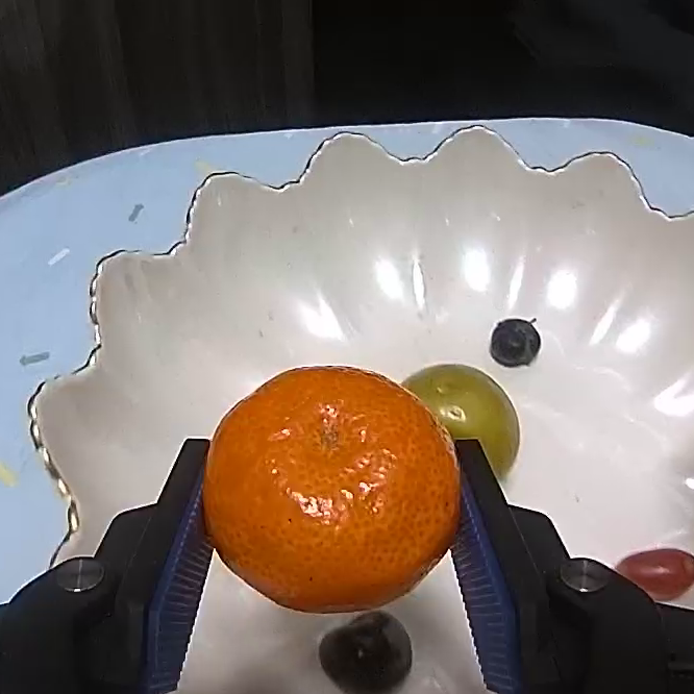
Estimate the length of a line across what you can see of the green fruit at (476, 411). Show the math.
Actual size ~ 4.1 cm
Edge pixels: (430, 365), (517, 452)
Size in the image = sqrt((517 - 430)**2 + (452 - 365)**2) = 123 px
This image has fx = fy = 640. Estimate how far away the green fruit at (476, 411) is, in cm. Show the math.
Depth = focal length * actual size / size in the image = 640 * 4.1 / 123 = 21.3 cm
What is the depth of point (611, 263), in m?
0.264
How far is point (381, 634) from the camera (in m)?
0.163
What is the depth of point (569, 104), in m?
0.523
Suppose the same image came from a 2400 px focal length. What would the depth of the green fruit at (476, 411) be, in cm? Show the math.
Depth = focal length * actual size / size in the image = 2400 * 4.1 / 123 = 80.0 cm
